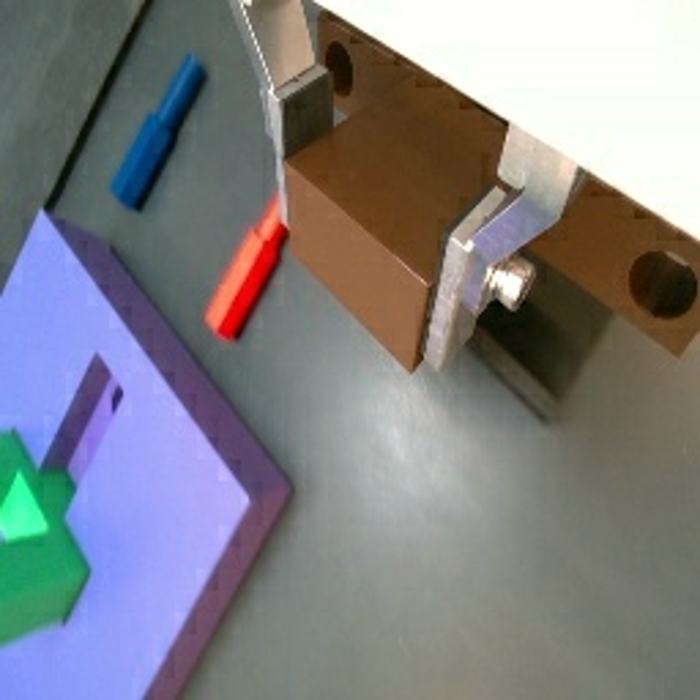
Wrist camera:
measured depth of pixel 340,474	0.265 m
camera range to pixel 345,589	0.257 m
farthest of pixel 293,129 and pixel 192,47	pixel 192,47
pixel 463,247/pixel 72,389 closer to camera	pixel 463,247
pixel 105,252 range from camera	0.329 m
